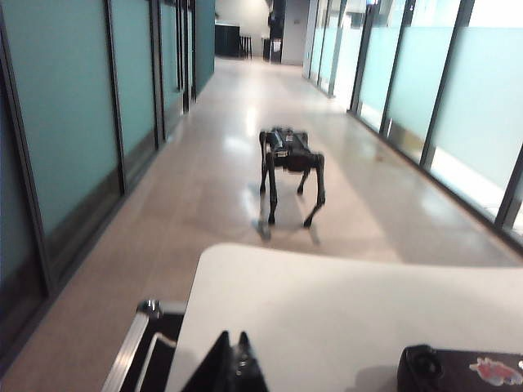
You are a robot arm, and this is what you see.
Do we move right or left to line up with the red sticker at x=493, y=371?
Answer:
right
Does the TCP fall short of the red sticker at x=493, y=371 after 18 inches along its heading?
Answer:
no
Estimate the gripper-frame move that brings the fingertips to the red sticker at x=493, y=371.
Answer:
right by 9.5 inches, down by 10.5 inches, forward by 7.4 inches
